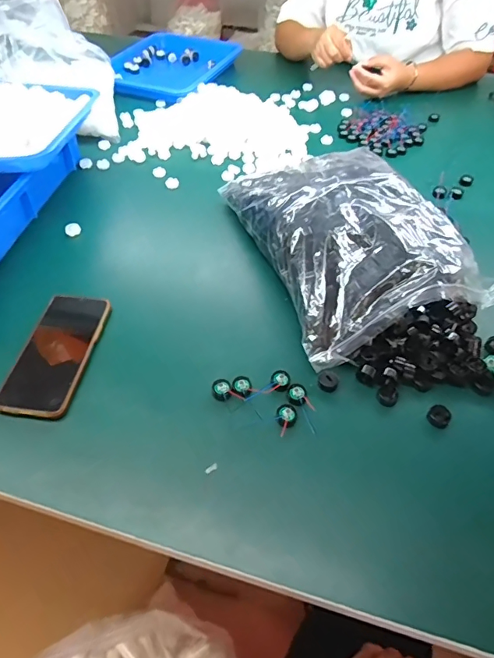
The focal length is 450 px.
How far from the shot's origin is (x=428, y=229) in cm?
52.1

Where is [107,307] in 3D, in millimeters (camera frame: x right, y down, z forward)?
(-173, -27, 545)

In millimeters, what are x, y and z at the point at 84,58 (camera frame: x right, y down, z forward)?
(-328, -548, 864)

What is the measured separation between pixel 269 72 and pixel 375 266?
2.622 ft

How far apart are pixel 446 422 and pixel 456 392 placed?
0.04 metres

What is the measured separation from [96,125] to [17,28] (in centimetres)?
20.8

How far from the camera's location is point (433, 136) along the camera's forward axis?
0.84 metres

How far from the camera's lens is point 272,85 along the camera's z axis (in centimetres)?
100.2

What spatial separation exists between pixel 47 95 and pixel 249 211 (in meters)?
0.42

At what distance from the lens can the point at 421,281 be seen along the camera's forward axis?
46.9 cm

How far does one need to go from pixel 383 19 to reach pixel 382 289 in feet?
2.75

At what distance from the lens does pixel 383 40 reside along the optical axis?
1005mm

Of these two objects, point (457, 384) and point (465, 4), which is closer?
point (457, 384)

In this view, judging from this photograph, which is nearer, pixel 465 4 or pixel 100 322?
pixel 100 322

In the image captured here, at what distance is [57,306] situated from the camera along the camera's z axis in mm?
538

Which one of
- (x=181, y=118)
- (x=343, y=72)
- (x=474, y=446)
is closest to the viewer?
(x=474, y=446)

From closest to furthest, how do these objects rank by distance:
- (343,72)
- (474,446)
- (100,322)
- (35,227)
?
(474,446) < (100,322) < (35,227) < (343,72)

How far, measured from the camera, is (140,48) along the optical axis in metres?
1.06

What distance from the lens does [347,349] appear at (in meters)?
0.50

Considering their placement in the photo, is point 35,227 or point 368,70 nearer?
point 35,227

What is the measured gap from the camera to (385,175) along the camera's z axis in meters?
0.58

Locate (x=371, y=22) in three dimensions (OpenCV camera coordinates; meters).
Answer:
(0.288, -0.711, 1.003)

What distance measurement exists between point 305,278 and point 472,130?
0.60 metres
